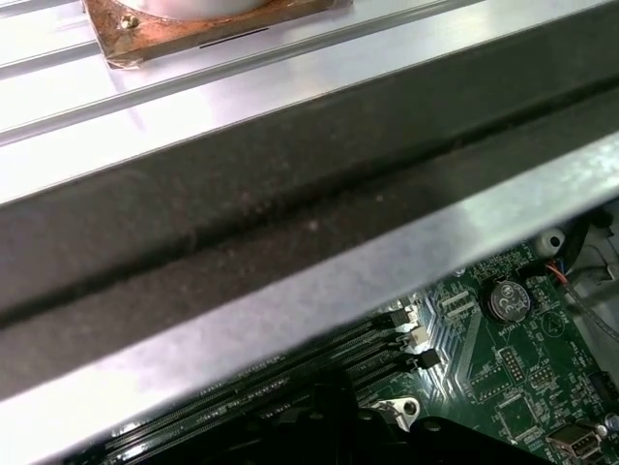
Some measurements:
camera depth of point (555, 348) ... 0.186 m
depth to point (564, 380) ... 0.182 m
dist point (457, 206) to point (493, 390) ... 0.177 m
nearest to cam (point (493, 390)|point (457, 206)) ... Point (457, 206)
